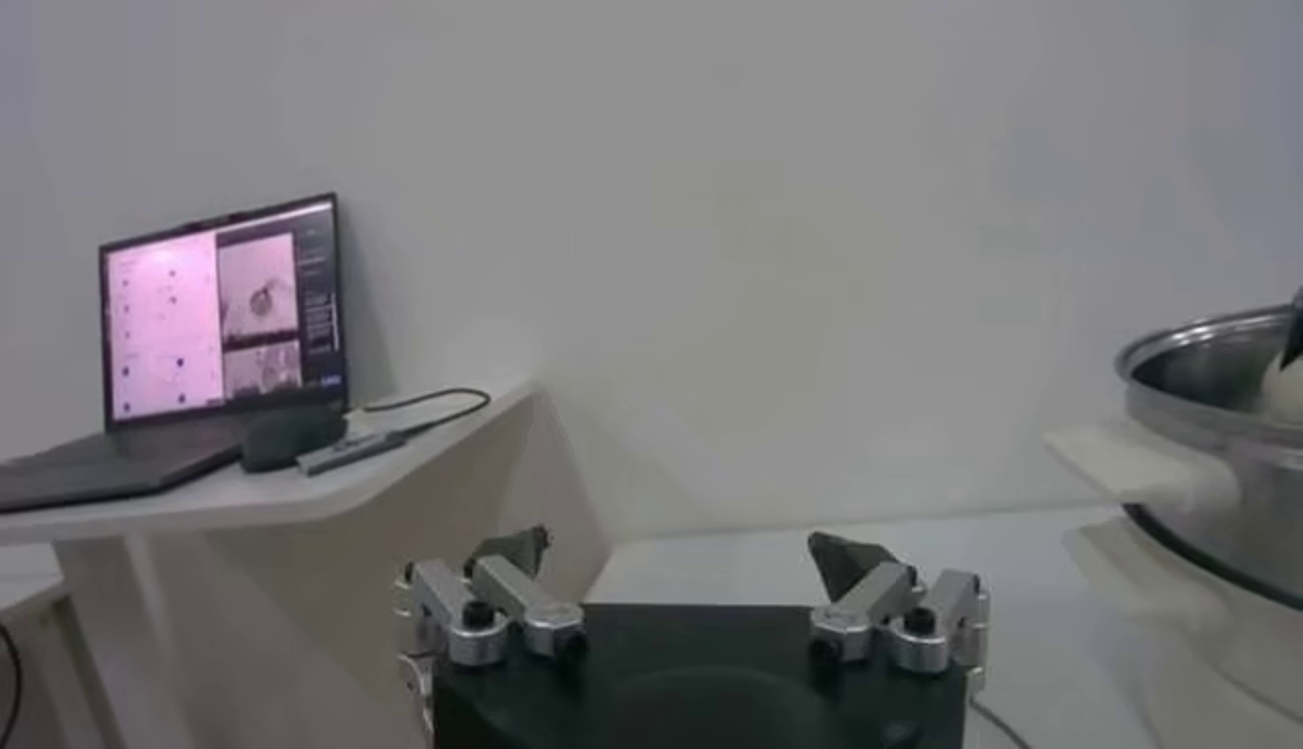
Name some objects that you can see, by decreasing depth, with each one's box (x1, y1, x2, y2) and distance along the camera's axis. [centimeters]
- black laptop: [0, 195, 348, 511]; 86.9 cm
- black computer mouse: [240, 405, 346, 472]; 57.0 cm
- metal cooking pot: [1116, 307, 1303, 609]; 40.8 cm

